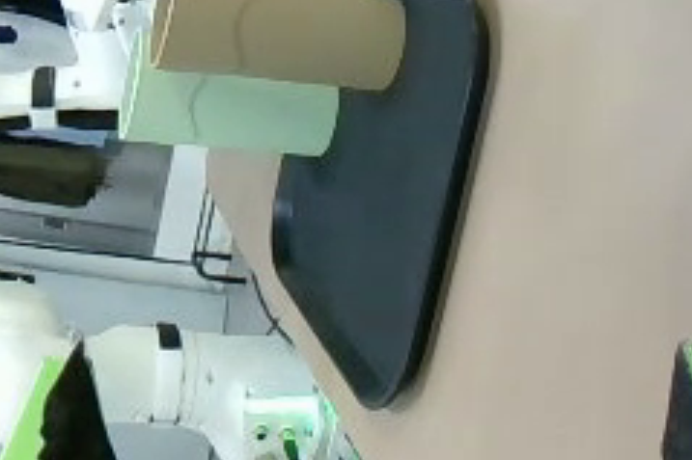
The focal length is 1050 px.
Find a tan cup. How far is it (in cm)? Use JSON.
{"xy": [233, 13], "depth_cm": 63.9}
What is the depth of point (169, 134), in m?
0.761
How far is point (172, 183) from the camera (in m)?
4.622
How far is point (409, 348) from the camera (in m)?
0.569
